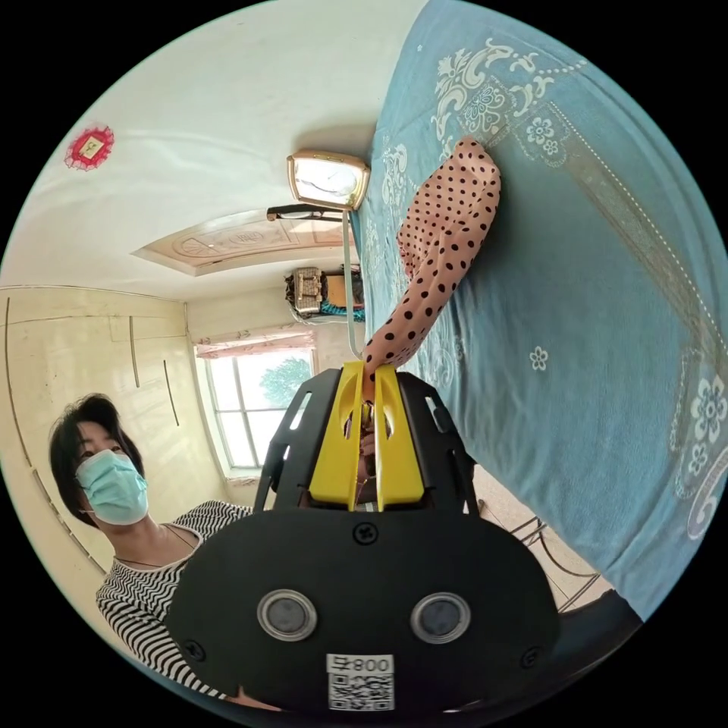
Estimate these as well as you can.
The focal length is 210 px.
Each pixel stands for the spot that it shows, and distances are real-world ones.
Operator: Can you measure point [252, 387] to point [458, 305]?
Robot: 15.8 feet
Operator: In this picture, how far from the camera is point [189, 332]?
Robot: 11.6 feet
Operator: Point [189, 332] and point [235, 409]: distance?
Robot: 6.7 feet
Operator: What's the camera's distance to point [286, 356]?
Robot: 13.7 feet
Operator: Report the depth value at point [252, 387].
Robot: 14.1 feet
